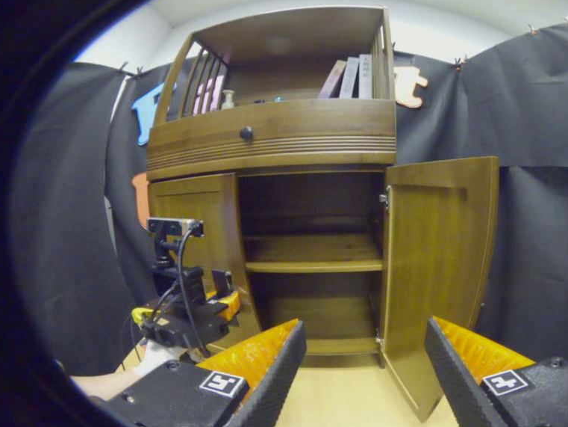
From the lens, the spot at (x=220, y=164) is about 17.4 in away.
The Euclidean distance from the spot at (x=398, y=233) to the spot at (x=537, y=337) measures 32.2 in.
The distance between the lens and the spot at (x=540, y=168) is 16.7 in.
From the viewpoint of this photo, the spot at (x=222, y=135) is 17.2 in away.
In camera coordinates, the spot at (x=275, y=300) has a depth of 31.5 in.
